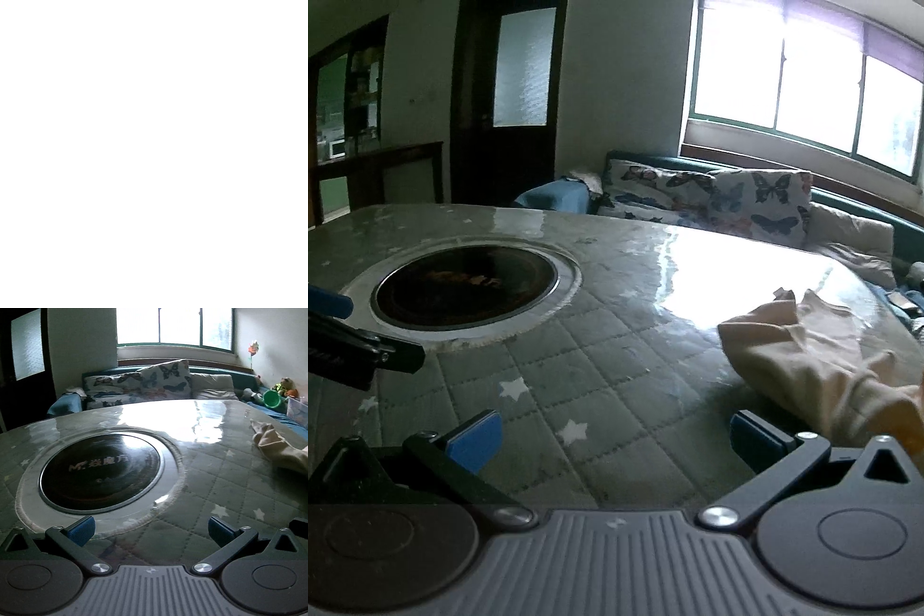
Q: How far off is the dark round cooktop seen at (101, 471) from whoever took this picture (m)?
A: 0.288
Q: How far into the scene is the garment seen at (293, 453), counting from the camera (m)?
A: 0.245
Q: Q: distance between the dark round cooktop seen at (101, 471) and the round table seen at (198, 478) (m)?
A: 0.159
